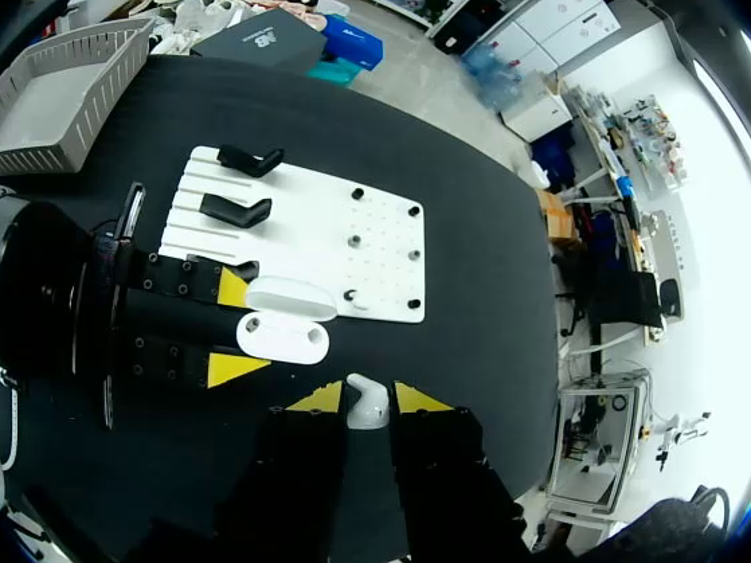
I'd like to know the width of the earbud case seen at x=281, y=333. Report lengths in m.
0.04m
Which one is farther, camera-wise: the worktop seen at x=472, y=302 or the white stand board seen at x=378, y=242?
the worktop
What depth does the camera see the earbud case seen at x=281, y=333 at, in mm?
140mm
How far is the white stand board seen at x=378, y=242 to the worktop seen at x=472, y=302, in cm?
17cm
